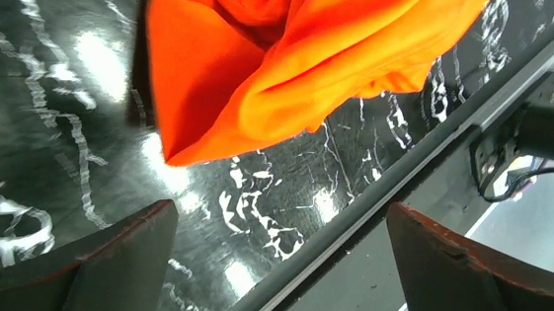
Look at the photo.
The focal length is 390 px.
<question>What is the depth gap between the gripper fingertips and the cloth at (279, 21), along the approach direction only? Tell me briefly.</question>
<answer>About 4.2 inches, forward only.</answer>
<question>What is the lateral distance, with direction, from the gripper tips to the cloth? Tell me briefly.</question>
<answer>From here, 0.1 inches left.</answer>
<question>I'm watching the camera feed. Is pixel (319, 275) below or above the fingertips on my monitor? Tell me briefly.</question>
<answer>Pixel (319, 275) appears below the fingertips in the shot.</answer>
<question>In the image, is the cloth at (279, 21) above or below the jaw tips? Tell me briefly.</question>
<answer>The cloth at (279, 21) appears above the jaw tips in the image.</answer>
